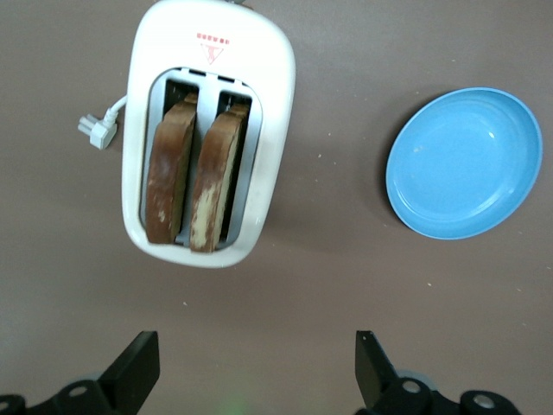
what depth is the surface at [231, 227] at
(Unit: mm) around 302 mm
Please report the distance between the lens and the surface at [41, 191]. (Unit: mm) around 448 mm
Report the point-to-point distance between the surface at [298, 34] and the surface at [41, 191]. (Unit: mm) around 391 mm
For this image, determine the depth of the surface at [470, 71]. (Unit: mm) around 405 mm
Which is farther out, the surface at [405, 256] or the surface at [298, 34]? the surface at [405, 256]
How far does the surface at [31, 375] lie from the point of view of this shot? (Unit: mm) around 568 mm
